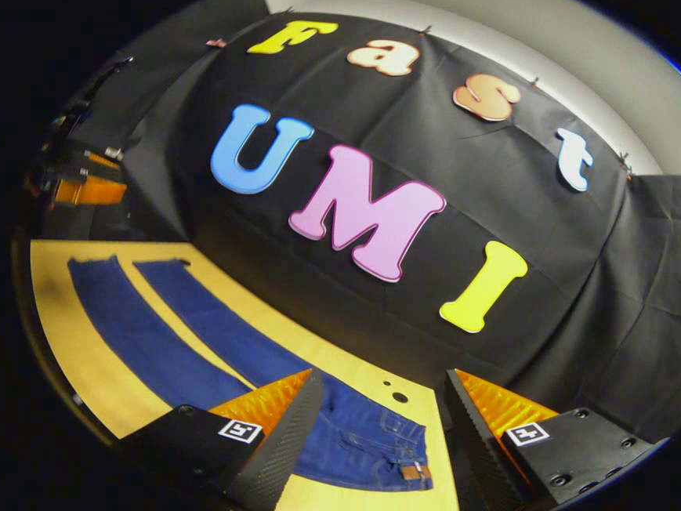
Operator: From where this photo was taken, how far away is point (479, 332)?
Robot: 0.600 m.
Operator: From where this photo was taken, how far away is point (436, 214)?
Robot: 0.578 m.
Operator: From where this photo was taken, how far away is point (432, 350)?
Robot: 0.649 m.
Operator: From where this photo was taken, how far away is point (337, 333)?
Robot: 0.716 m.
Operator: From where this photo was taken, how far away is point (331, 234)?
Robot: 0.646 m.
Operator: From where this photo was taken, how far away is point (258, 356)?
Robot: 0.490 m.
